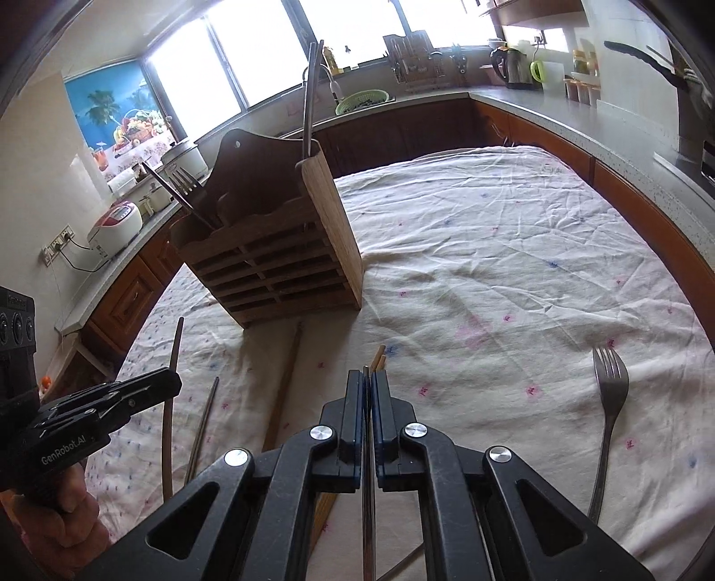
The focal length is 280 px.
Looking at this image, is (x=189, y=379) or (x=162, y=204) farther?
(x=162, y=204)

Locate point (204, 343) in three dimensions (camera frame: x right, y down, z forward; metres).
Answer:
(-0.190, 0.043, 0.289)

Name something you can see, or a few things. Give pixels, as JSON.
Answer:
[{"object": "fork", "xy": [609, 402]}, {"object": "thin metal stick", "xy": [369, 492]}]

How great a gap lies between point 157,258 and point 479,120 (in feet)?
5.05

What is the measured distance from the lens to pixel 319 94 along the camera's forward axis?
1.36 metres

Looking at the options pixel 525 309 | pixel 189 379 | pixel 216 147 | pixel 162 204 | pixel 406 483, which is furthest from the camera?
pixel 216 147

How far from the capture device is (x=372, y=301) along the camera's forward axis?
253 mm

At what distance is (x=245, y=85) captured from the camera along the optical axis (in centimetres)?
144.8

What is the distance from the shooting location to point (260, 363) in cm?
24.2

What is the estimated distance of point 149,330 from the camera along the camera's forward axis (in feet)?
1.22

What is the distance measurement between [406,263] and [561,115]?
616 mm

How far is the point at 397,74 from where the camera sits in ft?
3.70

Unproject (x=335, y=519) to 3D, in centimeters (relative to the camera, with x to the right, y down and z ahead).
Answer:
(-1.7, 13.2, 13.3)

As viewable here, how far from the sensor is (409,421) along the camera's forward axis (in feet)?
0.29

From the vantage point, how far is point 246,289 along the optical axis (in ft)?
0.80

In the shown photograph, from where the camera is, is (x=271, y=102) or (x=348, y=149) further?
(x=271, y=102)

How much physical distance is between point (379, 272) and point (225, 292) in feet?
0.51

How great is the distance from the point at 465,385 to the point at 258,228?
18.8 cm
